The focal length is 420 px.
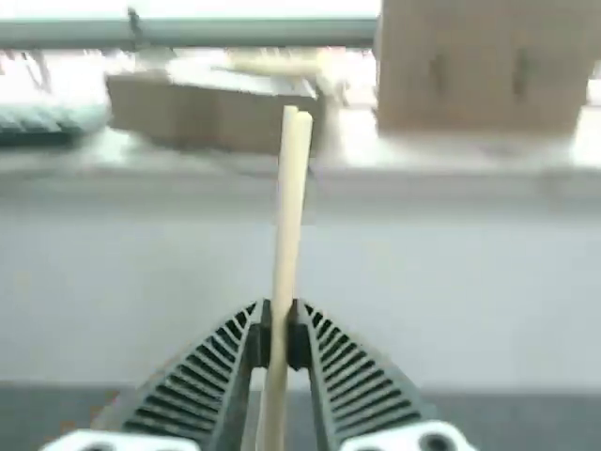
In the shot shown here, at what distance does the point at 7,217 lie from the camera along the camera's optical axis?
1.355 ft

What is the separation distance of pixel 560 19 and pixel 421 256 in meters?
0.236

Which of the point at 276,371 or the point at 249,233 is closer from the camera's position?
the point at 276,371

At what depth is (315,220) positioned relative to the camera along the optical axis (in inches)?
15.92

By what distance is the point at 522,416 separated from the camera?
0.433 meters

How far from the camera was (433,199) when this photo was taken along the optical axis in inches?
15.38

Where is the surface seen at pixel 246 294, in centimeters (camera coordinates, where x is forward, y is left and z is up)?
(44.1, 6.9, -7.1)

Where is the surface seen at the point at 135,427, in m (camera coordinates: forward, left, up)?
(0.080, 0.033, -0.038)

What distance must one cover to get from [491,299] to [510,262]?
44mm

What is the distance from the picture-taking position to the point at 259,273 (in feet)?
1.415

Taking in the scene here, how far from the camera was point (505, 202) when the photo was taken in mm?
386

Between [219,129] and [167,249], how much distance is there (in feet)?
0.448

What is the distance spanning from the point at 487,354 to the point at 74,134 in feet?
1.530

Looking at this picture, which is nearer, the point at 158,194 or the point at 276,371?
the point at 276,371

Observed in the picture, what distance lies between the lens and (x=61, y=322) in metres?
0.465

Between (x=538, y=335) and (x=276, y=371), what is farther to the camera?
(x=538, y=335)

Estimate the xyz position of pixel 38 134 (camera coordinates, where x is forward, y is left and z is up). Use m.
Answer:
(0.377, 0.243, 0.081)

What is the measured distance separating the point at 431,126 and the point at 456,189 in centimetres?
6.8

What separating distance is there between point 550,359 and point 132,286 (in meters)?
0.447

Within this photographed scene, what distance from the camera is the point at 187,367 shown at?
96mm

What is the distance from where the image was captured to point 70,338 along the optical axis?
473 mm
